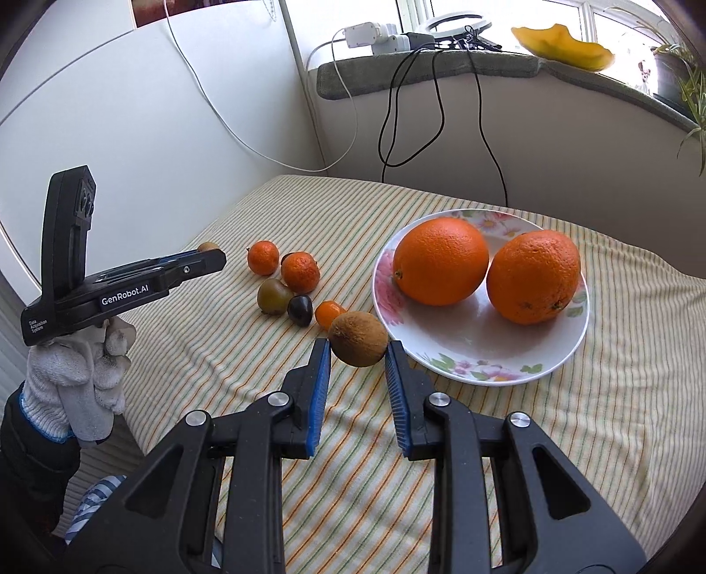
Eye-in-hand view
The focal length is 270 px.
Q1. Between the oranges near x=441, y=260 and point x=350, y=205, how far is it? Answer in a sentence.
A1. The estimated distance from the oranges near x=441, y=260 to point x=350, y=205 is 21.0 cm.

Q2. dist the plate near x=551, y=366 to point x=299, y=128? Answer in a sentence.
A2. Taking depth into account, the plate near x=551, y=366 and point x=299, y=128 are 59.0 cm apart.

Q3. What's the 3D distance point x=482, y=90 to point x=497, y=188? Answer in a sentence.
A3. As the crow flies, point x=482, y=90 to point x=497, y=188 is 17.4 cm.

Q4. Is it point x=482, y=90 or the plate near x=551, y=366 that's farther from the camera? Answer in a sentence.
A4. In terms of distance to the camera, between point x=482, y=90 and the plate near x=551, y=366 the larger belongs to point x=482, y=90.

Q5. Work out how far the oranges near x=441, y=260 is from the camera's viewpoint. Answer in a sentence.
A5. The distance between the lens and the oranges near x=441, y=260 is 17.0 cm.

Q6. Now determine: point x=531, y=326 or point x=497, y=188, which is farther from the camera? Answer in a sentence.
A6. Of the pair point x=531, y=326 and point x=497, y=188, the one farther out is point x=497, y=188.

Q7. Point x=299, y=128 is it farther from camera than point x=260, y=237?
A7. yes

Q8. distance from camera to point x=257, y=303? Answer in a sentence.
A8. From where the picture was taken, point x=257, y=303 is about 25.6 cm away.

